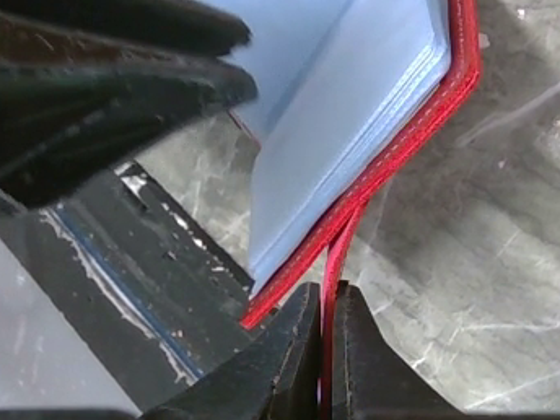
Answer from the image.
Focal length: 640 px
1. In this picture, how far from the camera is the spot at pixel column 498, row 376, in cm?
20.4 centimeters.
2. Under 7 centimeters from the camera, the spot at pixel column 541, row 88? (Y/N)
N.
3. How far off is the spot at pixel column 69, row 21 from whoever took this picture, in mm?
186 millimeters.
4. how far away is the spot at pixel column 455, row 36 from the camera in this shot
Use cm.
14.4 centimeters.
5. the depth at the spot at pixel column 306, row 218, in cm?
17.0 centimeters.
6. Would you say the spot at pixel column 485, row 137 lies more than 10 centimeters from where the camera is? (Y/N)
Y.
